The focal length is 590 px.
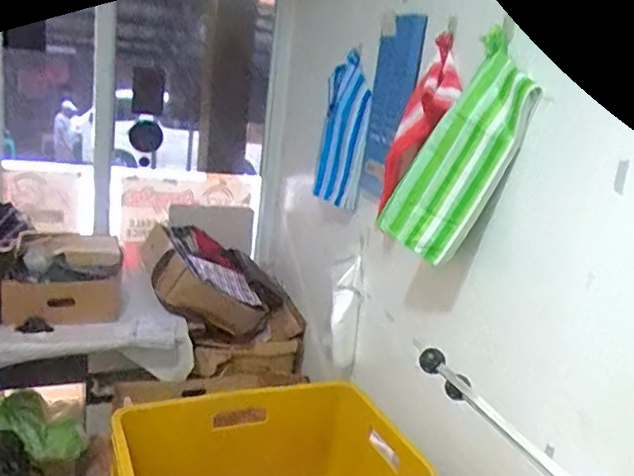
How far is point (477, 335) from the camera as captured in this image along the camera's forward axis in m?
1.349

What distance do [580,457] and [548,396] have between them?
0.449 feet

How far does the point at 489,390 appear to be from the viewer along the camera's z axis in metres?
1.311

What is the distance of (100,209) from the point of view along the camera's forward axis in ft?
8.616

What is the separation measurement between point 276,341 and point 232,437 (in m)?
1.120

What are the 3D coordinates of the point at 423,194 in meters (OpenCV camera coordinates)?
(0.227, -0.092, 1.262)

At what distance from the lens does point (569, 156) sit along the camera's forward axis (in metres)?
1.068

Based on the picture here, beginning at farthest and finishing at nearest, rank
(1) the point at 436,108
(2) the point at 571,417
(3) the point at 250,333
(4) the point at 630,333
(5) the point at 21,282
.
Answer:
(3) the point at 250,333, (5) the point at 21,282, (1) the point at 436,108, (2) the point at 571,417, (4) the point at 630,333

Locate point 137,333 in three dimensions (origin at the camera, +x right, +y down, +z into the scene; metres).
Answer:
(-0.635, 0.337, 2.102)

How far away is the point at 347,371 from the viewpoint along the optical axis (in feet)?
6.183

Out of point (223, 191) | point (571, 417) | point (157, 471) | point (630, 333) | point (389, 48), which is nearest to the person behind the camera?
point (630, 333)

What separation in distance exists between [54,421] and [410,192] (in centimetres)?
193.7

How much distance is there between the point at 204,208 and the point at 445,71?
155.2 centimetres

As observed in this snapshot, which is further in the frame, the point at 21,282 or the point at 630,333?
the point at 21,282

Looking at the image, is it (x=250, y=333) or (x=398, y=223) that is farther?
(x=250, y=333)

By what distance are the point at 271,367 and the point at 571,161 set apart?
1548 millimetres

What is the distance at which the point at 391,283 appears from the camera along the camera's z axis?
1742 mm

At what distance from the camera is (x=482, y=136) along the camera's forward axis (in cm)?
119.6

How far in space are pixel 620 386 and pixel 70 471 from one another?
199.9cm

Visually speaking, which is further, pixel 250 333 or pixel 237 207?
pixel 237 207

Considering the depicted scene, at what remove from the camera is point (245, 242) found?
277.4cm

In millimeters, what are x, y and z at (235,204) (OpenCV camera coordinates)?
(-364, -150, 2658)

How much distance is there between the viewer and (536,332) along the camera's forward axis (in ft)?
3.840
